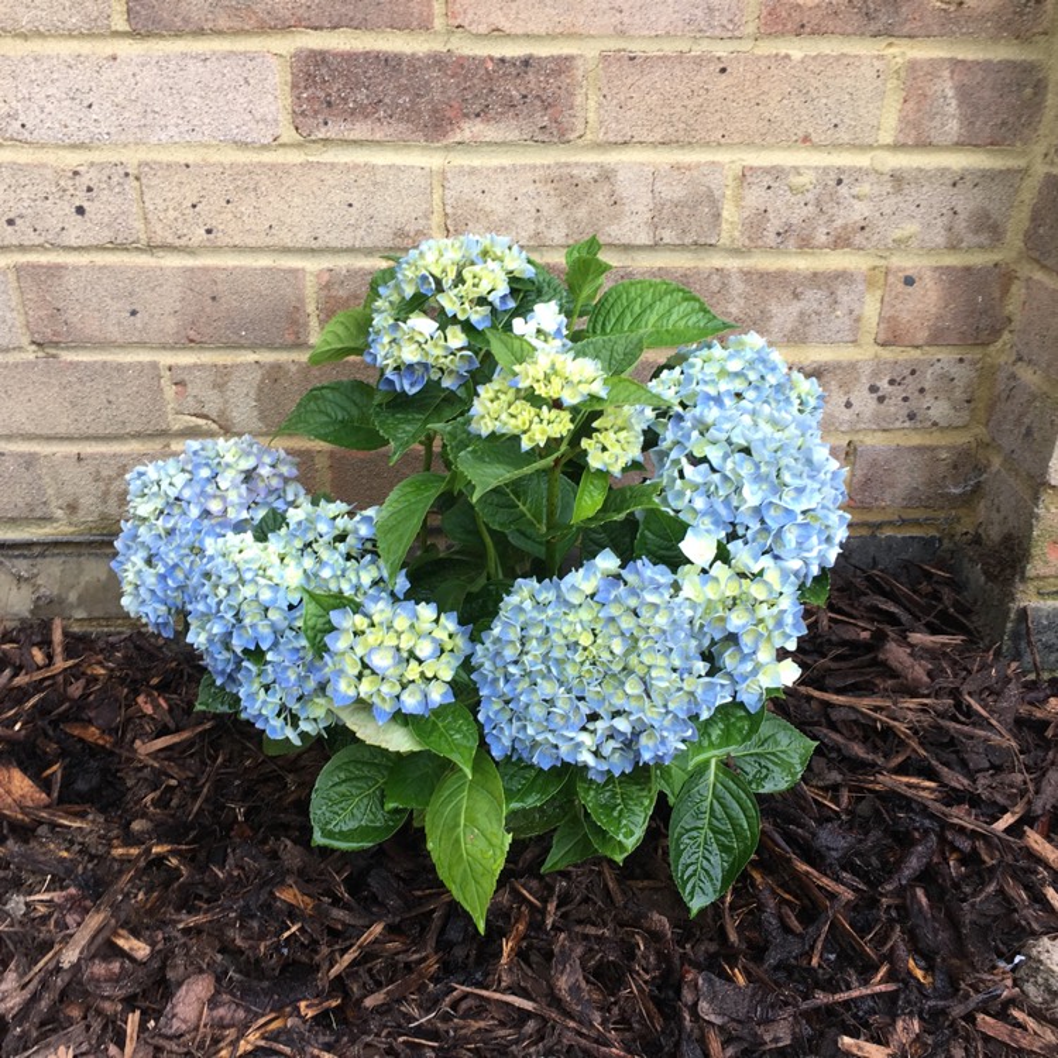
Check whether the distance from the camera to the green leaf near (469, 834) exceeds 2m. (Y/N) N.
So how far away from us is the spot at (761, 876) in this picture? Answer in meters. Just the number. 1.094
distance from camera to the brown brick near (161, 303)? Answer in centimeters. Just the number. 123.9
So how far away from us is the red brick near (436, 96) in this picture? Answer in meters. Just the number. 1.174
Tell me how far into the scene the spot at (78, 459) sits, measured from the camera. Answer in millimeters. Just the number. 1303
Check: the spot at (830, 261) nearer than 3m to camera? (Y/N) Y.
